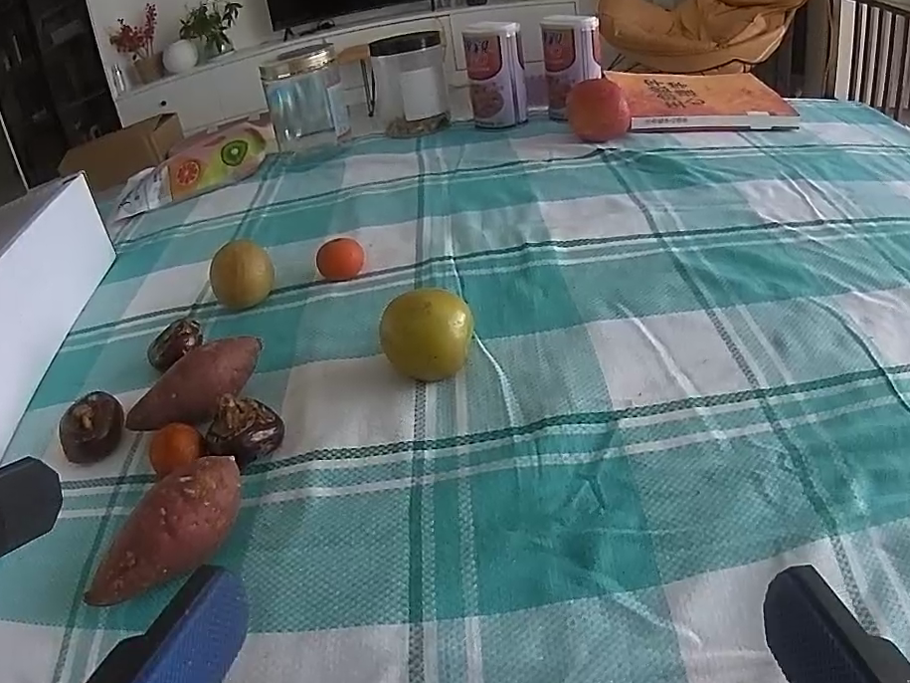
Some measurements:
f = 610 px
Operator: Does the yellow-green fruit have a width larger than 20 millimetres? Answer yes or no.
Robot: Yes
